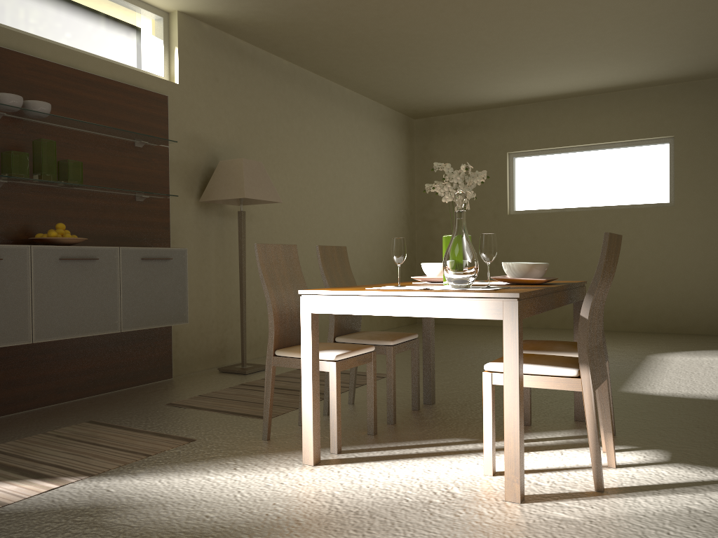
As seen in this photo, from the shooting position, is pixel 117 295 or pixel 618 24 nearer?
pixel 117 295

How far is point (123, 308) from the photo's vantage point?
415 centimetres

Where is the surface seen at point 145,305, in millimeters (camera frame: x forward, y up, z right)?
(4305, -250, -1478)

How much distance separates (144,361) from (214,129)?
2.09 meters

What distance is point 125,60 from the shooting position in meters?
4.78

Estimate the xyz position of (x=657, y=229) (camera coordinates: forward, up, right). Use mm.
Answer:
(7538, 480, 3617)

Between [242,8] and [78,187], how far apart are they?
2.08 metres

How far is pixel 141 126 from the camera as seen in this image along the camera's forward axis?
15.5ft

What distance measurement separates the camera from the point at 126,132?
14.2ft

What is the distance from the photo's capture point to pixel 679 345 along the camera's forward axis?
647cm

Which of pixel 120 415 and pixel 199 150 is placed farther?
pixel 199 150

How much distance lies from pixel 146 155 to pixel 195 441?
2479 mm

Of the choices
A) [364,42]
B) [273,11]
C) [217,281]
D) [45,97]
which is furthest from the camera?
[364,42]

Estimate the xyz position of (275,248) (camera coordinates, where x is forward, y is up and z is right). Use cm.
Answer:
(334, 11, -45)

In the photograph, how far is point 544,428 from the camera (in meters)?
3.36

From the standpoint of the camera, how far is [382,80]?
7.15 meters

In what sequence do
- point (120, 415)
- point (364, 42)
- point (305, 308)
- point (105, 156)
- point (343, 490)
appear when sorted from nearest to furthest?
point (343, 490), point (305, 308), point (120, 415), point (105, 156), point (364, 42)

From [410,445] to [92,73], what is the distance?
10.9 ft

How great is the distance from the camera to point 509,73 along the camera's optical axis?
692cm

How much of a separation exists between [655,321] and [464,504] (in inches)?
242

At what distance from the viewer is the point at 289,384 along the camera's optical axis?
4.67 metres

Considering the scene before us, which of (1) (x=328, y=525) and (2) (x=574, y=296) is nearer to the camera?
(1) (x=328, y=525)

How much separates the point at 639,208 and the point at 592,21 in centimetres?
297
